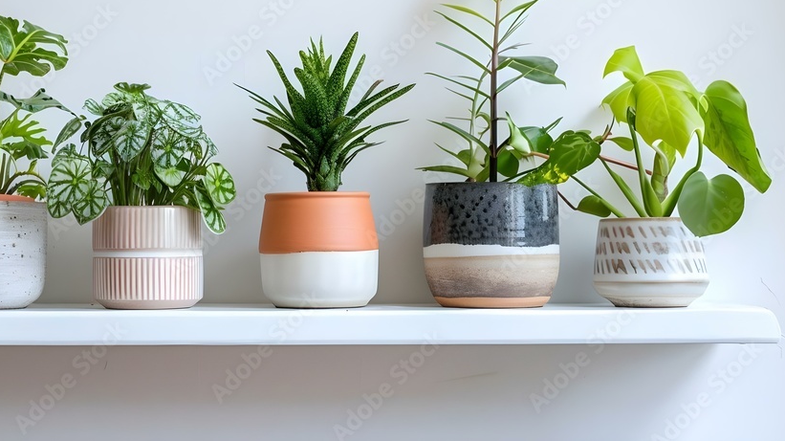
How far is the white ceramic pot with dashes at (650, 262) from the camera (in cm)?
89.1
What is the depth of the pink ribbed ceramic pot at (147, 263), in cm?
85.4
